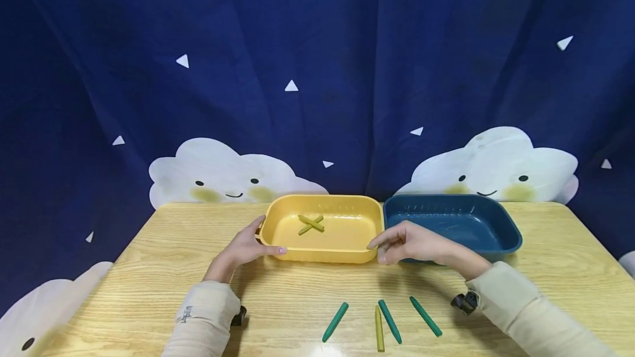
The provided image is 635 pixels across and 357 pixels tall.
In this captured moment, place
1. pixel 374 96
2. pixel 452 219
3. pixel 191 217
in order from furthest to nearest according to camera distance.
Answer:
pixel 191 217 > pixel 452 219 > pixel 374 96

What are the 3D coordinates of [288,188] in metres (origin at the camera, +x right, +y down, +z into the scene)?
(-0.069, 0.027, 0.674)

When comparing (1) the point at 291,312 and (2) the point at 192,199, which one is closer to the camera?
(1) the point at 291,312

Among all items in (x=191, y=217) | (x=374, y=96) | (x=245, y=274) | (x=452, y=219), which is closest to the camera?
(x=374, y=96)

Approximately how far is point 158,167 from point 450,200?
0.665m

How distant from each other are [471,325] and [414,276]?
0.116 metres

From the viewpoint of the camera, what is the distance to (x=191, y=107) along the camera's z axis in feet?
1.725

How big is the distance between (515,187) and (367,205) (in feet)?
1.113

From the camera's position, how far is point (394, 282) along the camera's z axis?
0.502 m

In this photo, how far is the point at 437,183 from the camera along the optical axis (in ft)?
2.043

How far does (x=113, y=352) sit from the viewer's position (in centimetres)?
44.7

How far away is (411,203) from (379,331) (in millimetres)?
296

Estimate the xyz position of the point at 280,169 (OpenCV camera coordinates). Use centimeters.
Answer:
(-8.3, -2.3, 62.9)

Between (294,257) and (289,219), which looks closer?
(294,257)

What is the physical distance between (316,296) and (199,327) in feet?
0.666

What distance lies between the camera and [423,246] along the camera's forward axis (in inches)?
14.87

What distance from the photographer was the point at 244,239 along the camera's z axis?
1.591 ft

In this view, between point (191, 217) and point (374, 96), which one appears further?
point (191, 217)

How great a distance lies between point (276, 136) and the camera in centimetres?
56.9

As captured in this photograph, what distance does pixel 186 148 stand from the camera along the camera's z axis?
23.55 inches

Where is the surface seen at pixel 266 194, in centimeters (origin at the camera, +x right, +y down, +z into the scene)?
(-12.6, 4.5, 69.4)

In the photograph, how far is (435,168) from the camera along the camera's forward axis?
601 mm

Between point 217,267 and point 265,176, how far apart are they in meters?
0.269
